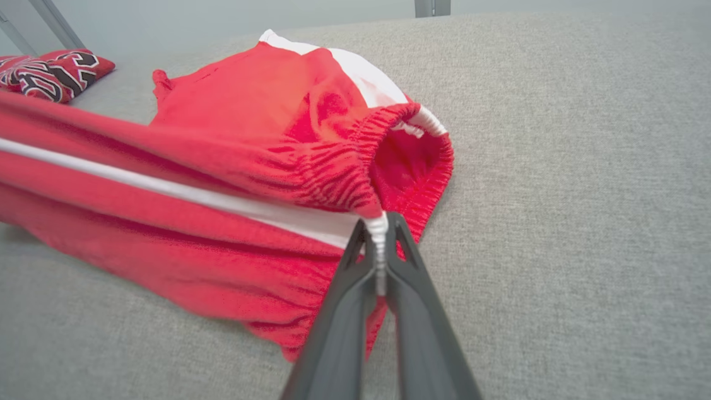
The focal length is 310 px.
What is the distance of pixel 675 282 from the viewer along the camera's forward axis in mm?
126

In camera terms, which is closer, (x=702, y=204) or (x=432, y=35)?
(x=702, y=204)

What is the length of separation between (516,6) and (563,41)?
1.417 ft

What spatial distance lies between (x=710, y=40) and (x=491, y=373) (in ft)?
1.134

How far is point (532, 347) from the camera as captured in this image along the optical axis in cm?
12.4

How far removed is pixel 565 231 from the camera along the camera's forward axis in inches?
5.85

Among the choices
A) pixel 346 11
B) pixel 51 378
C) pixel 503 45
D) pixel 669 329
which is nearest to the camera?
pixel 669 329

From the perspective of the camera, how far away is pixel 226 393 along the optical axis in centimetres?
14.4

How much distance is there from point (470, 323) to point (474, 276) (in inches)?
0.86

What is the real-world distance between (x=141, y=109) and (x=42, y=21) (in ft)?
3.082

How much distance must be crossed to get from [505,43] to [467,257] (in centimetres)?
23.0

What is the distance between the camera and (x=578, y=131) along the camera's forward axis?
7.35 inches

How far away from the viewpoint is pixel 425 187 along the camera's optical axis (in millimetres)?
171

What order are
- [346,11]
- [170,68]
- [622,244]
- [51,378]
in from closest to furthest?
[622,244] → [51,378] → [170,68] → [346,11]

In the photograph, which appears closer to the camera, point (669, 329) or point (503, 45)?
point (669, 329)

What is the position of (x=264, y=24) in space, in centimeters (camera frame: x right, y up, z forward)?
(-21.5, 41.8, 74.0)

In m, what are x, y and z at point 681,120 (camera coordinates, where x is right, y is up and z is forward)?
(0.205, 0.050, 0.179)

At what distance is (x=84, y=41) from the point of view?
2.943ft

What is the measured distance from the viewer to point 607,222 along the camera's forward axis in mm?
148

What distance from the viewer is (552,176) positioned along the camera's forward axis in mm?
170

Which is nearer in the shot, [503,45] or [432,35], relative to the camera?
[503,45]

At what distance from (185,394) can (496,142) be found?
217 millimetres

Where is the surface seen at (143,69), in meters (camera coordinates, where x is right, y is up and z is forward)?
(-0.277, 0.170, 0.410)
